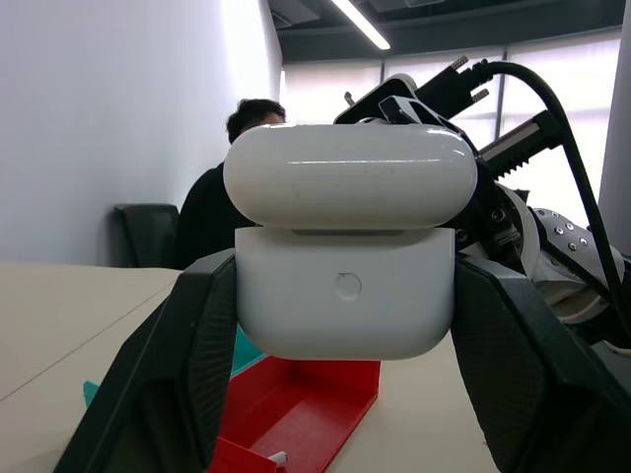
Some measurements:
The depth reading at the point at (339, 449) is 25.8 cm.
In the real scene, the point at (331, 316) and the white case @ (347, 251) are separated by 1.5 cm, point to point.
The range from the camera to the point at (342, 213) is 8.0 cm.
